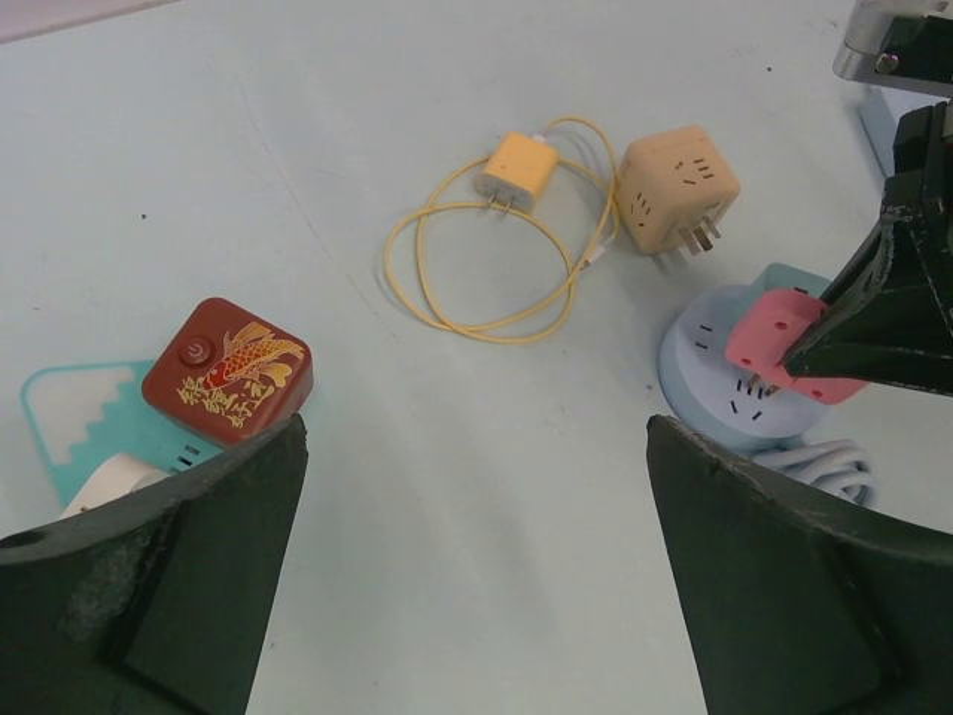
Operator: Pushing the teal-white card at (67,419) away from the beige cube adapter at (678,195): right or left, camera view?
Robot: left
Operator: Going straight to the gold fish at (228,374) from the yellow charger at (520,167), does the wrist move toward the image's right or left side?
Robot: left
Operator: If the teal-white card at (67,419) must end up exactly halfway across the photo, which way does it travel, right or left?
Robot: right
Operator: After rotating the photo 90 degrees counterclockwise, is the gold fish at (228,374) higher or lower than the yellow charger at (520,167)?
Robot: lower
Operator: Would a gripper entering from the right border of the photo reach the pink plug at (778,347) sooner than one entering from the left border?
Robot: yes
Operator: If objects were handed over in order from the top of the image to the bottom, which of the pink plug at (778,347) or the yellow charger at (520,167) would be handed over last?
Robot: the pink plug
